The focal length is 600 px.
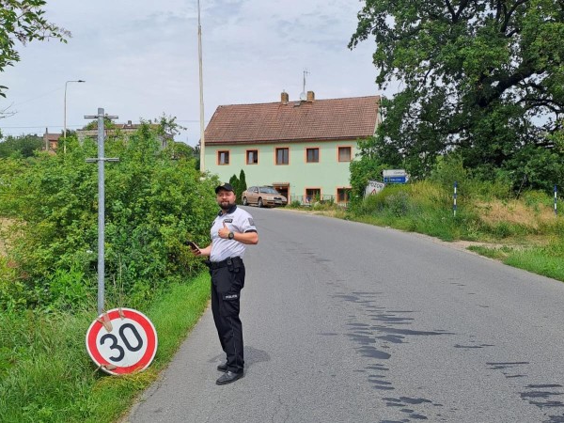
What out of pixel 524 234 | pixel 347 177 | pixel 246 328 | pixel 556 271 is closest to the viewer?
pixel 246 328

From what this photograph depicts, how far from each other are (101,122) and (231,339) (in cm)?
234

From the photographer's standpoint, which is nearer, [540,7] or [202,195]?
[202,195]

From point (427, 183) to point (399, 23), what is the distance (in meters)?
7.77

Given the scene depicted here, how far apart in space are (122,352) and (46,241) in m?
5.76

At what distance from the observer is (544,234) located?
1859 centimetres

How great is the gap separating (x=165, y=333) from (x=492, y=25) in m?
22.3

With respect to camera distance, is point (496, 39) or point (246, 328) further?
point (496, 39)

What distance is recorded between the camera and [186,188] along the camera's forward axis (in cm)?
1186

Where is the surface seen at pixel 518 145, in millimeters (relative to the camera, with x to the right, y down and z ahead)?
(9983, -2801, 25450)

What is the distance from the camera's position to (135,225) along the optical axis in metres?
10.8

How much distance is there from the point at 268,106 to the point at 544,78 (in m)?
30.2

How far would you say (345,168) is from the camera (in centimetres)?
4620

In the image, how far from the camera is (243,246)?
18.6 ft

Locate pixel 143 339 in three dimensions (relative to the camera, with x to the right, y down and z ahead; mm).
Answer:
(-1315, 1216, 5617)

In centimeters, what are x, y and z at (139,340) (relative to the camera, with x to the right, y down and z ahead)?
(-135, 122, 560)

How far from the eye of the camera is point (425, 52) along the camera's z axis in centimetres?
2486

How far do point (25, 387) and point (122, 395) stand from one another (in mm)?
783

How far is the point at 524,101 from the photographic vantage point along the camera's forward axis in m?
25.7

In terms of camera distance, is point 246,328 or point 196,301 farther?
point 196,301

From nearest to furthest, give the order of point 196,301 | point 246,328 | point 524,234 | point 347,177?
point 246,328
point 196,301
point 524,234
point 347,177

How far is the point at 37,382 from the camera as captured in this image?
4.91 m

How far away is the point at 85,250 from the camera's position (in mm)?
10190
